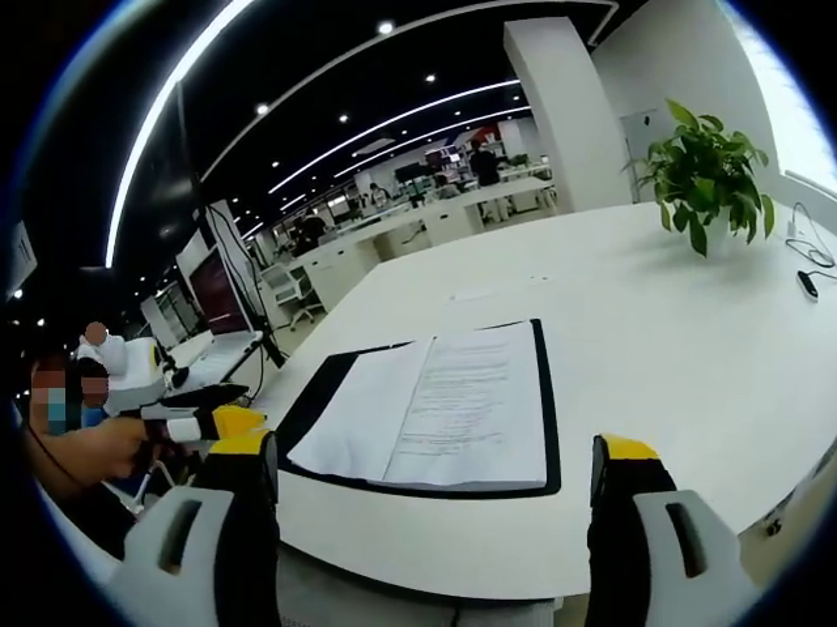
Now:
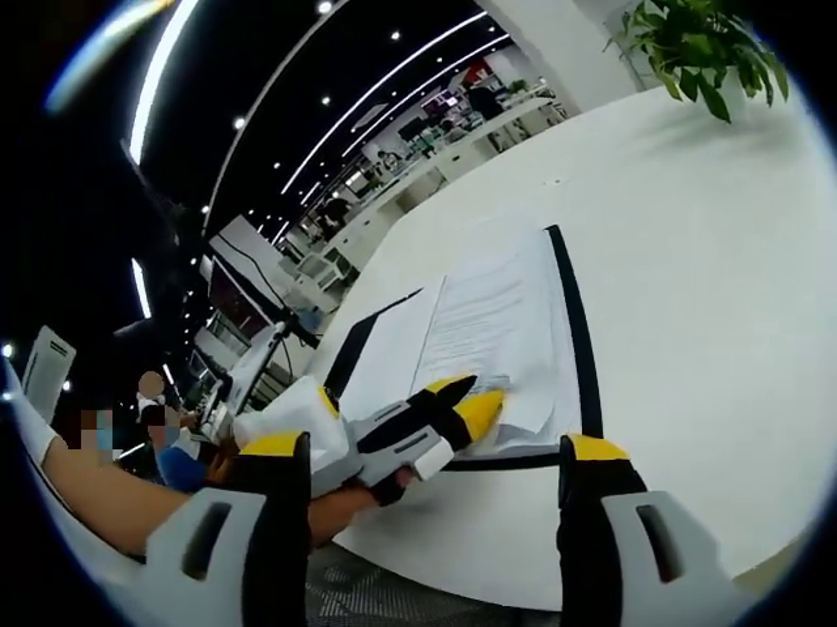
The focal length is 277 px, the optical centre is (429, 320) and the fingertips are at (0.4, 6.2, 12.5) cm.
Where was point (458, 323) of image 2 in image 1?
[447, 383]
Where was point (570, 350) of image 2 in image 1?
[541, 425]
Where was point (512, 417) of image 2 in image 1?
[491, 465]
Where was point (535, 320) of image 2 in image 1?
[516, 396]
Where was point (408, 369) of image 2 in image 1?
[396, 411]
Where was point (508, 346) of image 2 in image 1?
[491, 412]
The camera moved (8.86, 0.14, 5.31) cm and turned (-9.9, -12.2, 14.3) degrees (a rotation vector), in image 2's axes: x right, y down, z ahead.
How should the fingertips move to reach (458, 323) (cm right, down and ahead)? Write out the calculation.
Same point in image 1: (447, 383)
Lens distortion: small
Without the rotation = (447, 383) rotated by (9.9, 12.2, -14.3) degrees = (516, 322)
Disparity in x = 516 - 458 = 58 px
Pixels from centre = 516 - 429 = 87 px
Depth = (focal length * move right - pixels from centre * move ahead) / disparity = (277 * 8.86 - 87 * 5.31) / 58 = (2454.22 - 461.97) / 58 = 1992.25 / 58 = 34.3 cm
Right of the camera = (x - centre x) * depth / focal length = (458 - 429) * 34.3 / 277 = 3.6 cm
Down from the camera = (y - centre y) * depth / focal length = (323 - 320) * 34.3 / 277 = 0.4 cm
Offset = (right, down, depth) - fingertips = (3.6, 0.4, 34.3) - (0.4, 6.2, 12.5) = (3.2, -5.8, 21.8) cm
Would the fingertips close on that exact spot? no
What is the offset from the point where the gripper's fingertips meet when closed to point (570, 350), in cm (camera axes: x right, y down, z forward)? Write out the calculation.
Same point in image 1: (541, 425)
Lens distortion: too large to triangulate
Depth: about 20.9 cm
Right of the camera: about 11.8 cm
Down from the camera: about 2.5 cm
Offset = (right, down, depth) - fingertips = (11.8, 2.5, 20.9) - (0.4, 6.2, 12.5) = (11.4, -3.7, 8.4) cm
Would the fingertips close on that exact spot? no
